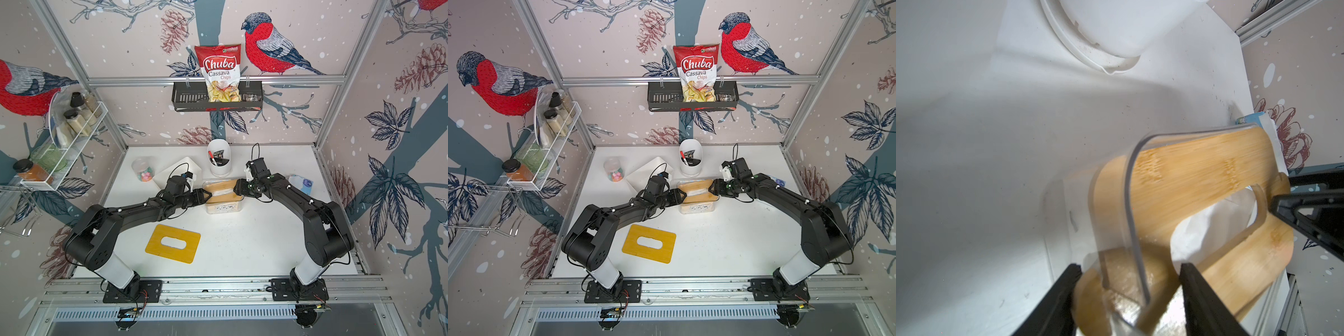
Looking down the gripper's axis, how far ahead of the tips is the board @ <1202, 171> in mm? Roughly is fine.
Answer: 35 millimetres
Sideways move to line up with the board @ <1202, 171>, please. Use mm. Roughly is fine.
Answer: right 41 millimetres
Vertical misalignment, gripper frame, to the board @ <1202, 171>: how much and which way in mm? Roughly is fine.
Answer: up 34 millimetres
